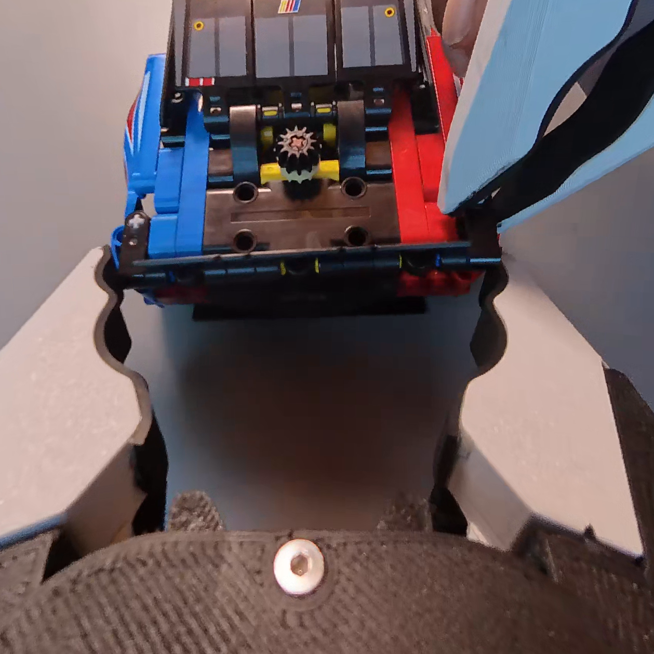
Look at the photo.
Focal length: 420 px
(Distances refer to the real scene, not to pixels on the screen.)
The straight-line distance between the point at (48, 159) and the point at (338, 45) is 0.145m.
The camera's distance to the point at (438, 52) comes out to 0.133m.
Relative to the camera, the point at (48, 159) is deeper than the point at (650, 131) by 0.084m.
